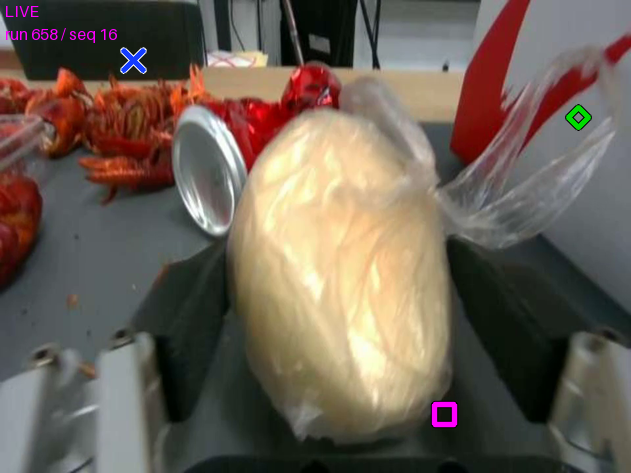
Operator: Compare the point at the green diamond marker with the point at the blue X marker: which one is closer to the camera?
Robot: The point at the green diamond marker, it seems.
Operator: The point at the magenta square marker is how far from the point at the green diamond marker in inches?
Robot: I'd say 4.6 in.
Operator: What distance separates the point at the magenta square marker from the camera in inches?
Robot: Depth: 4.6 in.
